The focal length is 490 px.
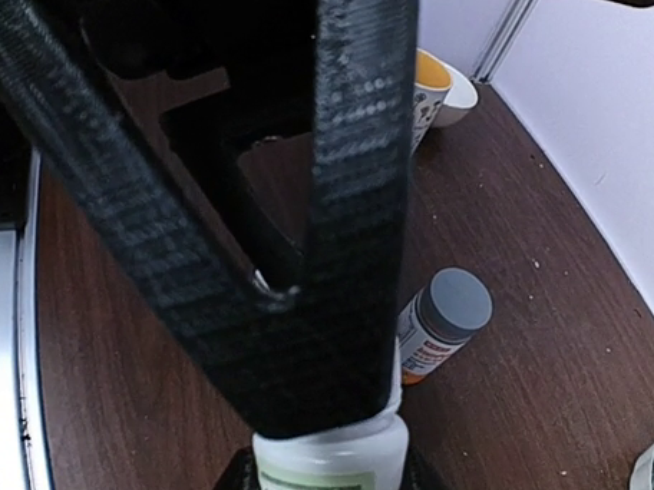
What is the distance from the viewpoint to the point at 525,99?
775 mm

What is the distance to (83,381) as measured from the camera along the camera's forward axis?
320 mm

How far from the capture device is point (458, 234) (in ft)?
1.767

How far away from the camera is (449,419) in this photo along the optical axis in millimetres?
396

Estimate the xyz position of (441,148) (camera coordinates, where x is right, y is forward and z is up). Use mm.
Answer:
(152, 628, 128)

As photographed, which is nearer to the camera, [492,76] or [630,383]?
[630,383]

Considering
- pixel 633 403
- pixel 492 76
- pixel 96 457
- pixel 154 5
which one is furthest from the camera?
pixel 492 76

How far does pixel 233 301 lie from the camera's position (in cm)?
4.7

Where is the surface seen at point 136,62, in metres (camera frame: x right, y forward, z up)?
(-0.042, 0.096, 0.040)

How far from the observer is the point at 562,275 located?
0.554 metres

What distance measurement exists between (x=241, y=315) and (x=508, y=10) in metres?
0.879

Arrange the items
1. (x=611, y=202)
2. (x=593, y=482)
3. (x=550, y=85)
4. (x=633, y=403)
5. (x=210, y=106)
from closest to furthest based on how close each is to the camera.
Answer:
(x=210, y=106) < (x=593, y=482) < (x=633, y=403) < (x=611, y=202) < (x=550, y=85)

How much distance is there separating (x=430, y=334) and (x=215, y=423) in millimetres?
169

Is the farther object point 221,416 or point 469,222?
point 469,222

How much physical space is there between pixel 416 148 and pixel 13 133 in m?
0.469

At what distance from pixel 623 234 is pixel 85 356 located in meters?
0.697

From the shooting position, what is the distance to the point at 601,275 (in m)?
0.581

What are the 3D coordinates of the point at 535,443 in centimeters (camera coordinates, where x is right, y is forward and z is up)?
(19.4, 40.3, -18.8)

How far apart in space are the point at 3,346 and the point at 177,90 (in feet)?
1.171

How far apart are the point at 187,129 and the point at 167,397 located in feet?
0.891

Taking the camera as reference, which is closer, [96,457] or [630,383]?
[96,457]

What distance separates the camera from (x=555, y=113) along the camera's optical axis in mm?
721

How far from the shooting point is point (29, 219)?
1.242 ft
